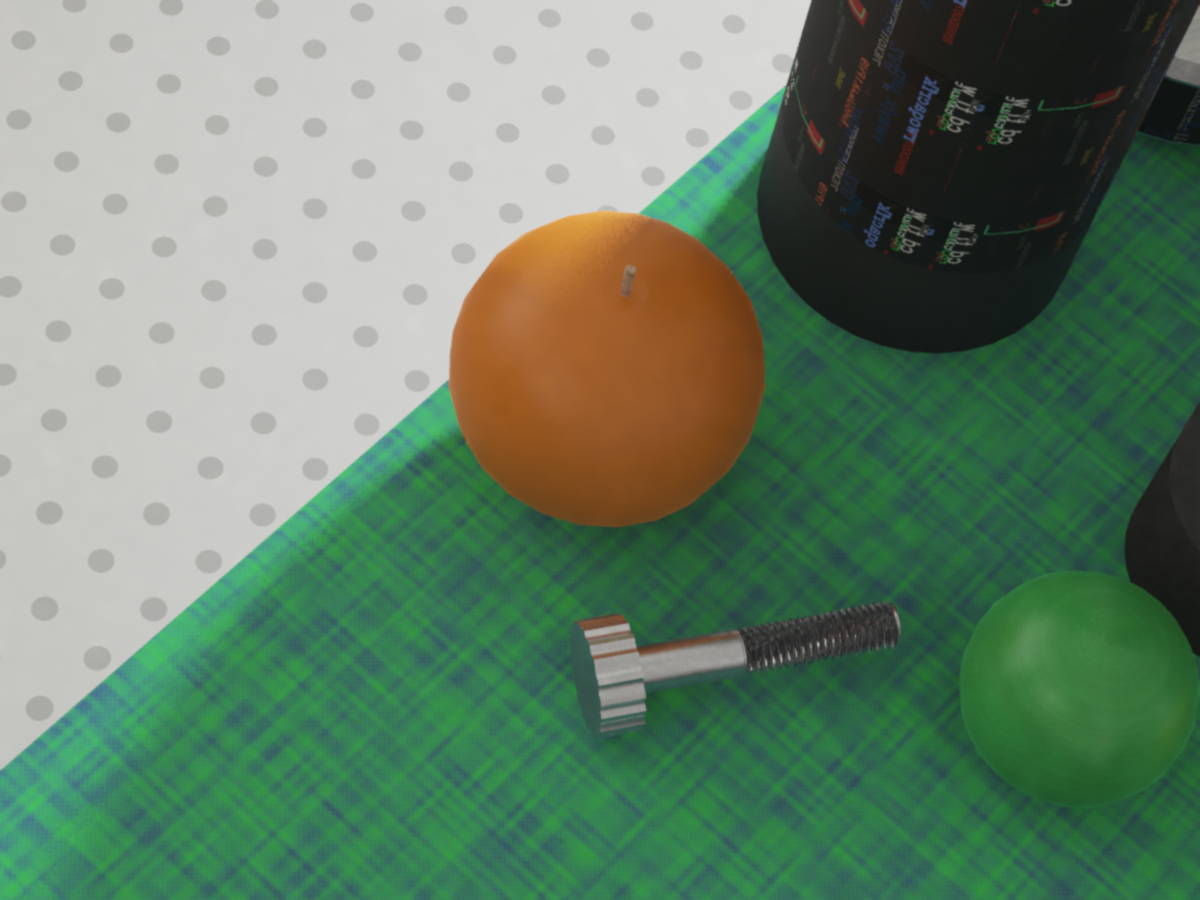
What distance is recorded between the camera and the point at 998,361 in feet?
2.448

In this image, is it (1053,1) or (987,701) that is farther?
(987,701)

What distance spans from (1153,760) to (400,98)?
1.329m

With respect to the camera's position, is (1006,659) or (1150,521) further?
(1150,521)

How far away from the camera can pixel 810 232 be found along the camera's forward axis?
28.57 inches

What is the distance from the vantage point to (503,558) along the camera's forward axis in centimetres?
70.1

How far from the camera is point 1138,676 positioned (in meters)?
0.644

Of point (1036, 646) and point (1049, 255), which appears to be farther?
point (1049, 255)

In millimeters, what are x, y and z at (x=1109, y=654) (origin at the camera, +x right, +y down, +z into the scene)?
(117, 47, 644)

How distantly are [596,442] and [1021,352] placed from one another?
5.88 inches

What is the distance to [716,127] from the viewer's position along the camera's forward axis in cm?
193.5

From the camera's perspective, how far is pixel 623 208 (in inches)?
74.55

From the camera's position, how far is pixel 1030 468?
2.400 feet

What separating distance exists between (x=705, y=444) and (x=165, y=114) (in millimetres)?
1283

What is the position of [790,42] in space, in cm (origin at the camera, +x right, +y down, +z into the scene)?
(13.5, -28.8, 197.8)

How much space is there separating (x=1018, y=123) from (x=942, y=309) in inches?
3.28

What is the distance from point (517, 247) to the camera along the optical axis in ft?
2.214

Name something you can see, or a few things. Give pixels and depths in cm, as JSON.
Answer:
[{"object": "bolt", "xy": [707, 657], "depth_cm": 67.2}]
